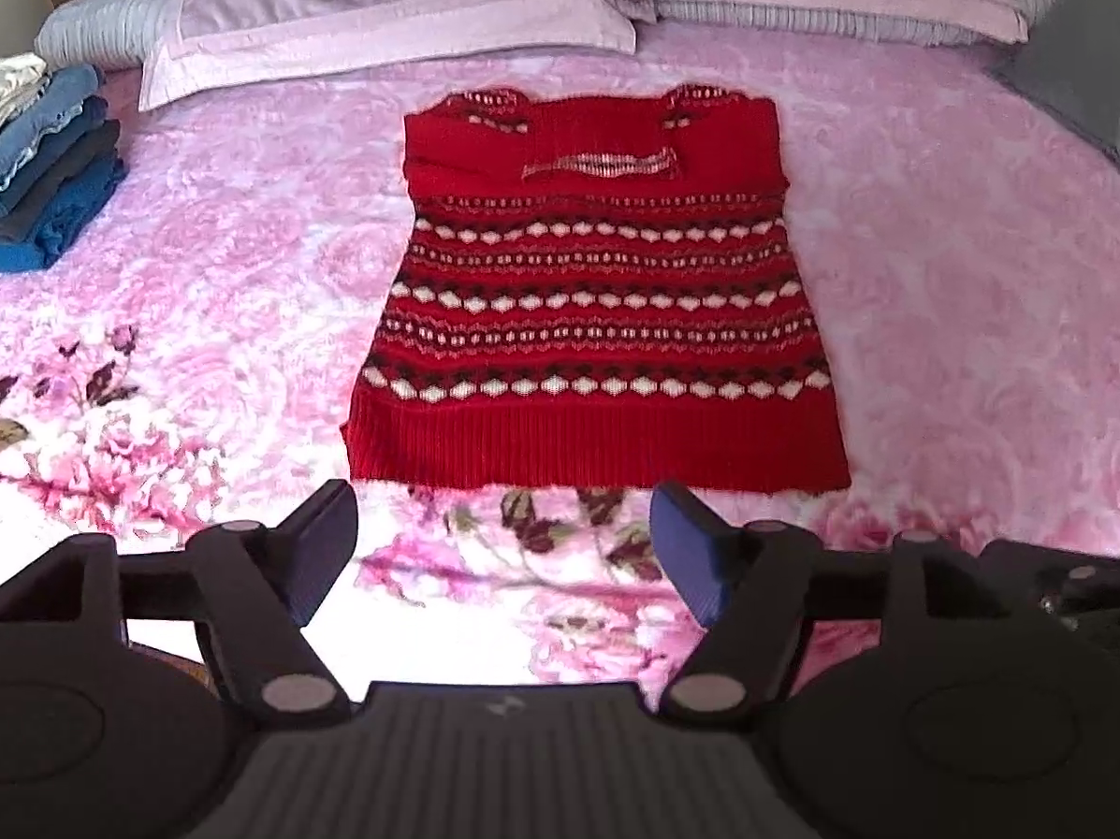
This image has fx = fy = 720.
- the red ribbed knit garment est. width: 38 cm
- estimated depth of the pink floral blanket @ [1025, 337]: 55 cm
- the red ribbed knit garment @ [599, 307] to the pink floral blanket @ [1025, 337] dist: 43 cm
